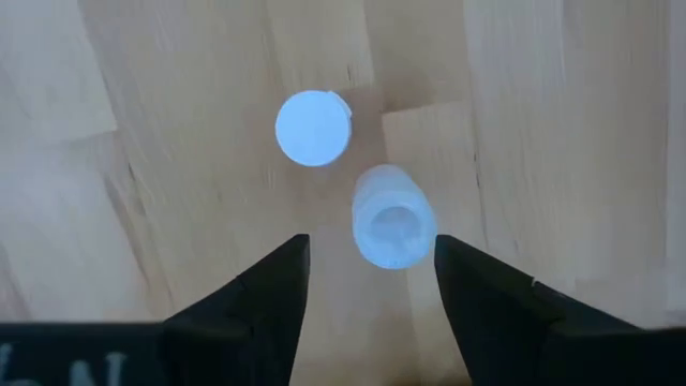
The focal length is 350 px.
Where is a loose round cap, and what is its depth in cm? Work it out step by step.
Position in the image: (312, 128)
Edge pixels: (310, 167), (315, 90)
Size in pixels = √((315 - 310)² + (167 - 90)²) = 77 px
Real size ≈ 2.6 cm
Distance = focal length × real size / size in pixels = 350 × 2.6 / 77 = 11.8 cm
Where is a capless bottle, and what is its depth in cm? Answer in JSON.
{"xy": [393, 229], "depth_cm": 12.8}
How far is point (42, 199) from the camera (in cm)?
19.9
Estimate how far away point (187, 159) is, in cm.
18.9
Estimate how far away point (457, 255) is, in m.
0.09
